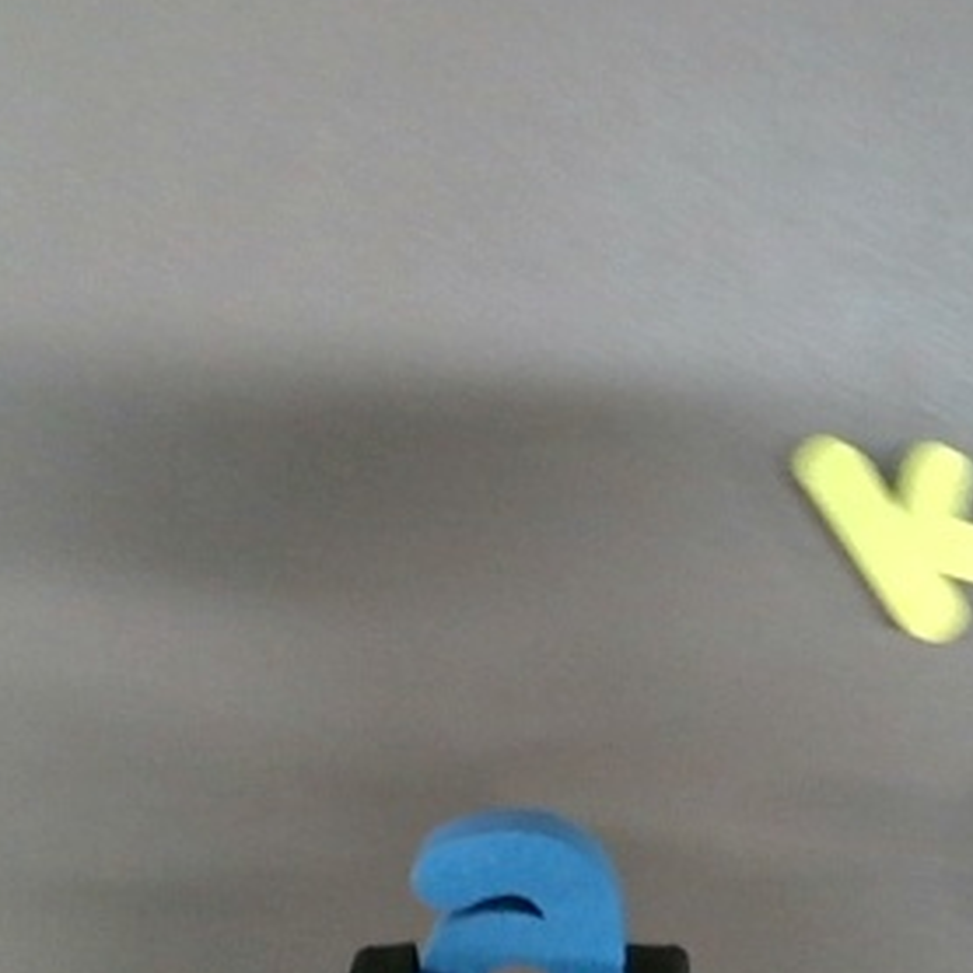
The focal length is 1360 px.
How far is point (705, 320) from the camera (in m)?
0.198
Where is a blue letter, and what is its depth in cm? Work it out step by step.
Position in the image: (519, 887)
Opposite edges: (423, 964), (619, 959)
Size in pixels = √((619 − 423)² + (964 − 959)²) = 196 px
True size ≈ 2.1 cm
Depth = focal length × true size ÷ size in pixels = 1360 × 2.1 ÷ 196 = 14.6 cm
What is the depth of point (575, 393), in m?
0.199
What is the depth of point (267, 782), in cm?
20.7
